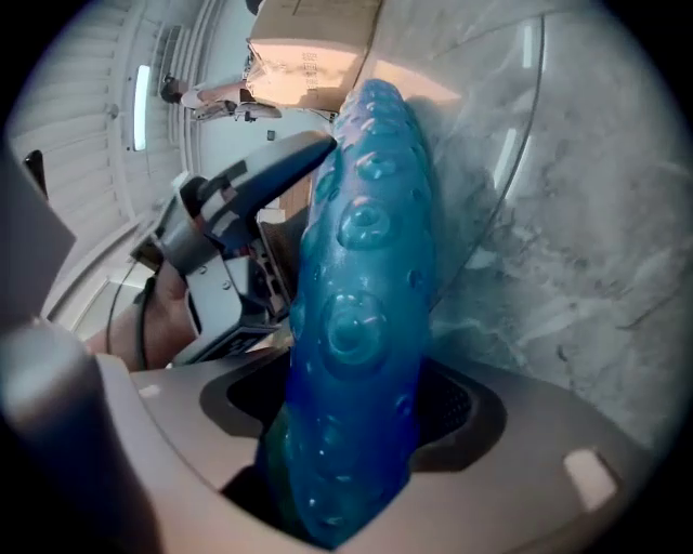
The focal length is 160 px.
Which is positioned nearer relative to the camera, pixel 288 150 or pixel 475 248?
pixel 475 248

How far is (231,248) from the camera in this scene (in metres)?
0.114

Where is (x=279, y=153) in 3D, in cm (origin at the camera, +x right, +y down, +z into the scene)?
(-5.0, -8.7, 10.1)

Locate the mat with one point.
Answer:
[363,272]

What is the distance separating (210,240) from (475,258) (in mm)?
175

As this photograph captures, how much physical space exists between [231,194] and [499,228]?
16.6 centimetres

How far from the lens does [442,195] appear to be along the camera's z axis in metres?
0.098

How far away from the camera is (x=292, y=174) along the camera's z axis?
0.109 m

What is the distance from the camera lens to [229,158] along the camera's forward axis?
209.1 cm

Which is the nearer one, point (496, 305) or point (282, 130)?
point (496, 305)

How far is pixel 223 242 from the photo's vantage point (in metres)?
0.108

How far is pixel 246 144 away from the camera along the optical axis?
202.5cm

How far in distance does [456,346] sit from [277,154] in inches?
6.91

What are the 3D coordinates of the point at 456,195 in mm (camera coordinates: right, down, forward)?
(68, -47, 87)

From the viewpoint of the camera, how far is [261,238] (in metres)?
0.133

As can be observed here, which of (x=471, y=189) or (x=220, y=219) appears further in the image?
(x=220, y=219)

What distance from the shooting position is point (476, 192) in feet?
0.240
